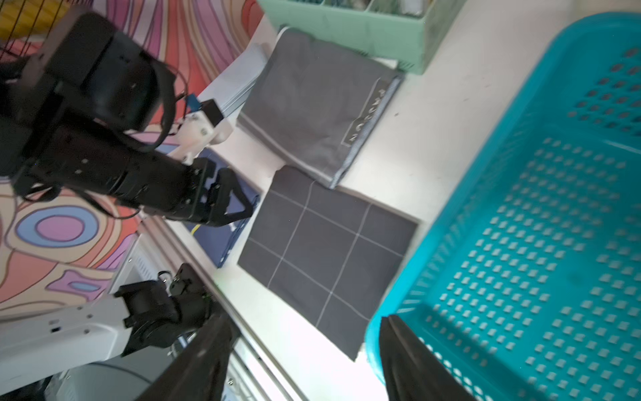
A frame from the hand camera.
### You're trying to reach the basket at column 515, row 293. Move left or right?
Right.

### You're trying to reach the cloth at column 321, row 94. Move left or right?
Right.

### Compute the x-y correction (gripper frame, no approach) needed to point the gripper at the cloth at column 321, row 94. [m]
Right 0.017 m / up 0.066 m.

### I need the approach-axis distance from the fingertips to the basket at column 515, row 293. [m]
Around 0.122 m.

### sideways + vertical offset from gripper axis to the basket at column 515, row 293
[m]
Right 0.230 m / down 0.113 m.

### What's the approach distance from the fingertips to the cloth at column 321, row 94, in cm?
Around 39.6 cm.

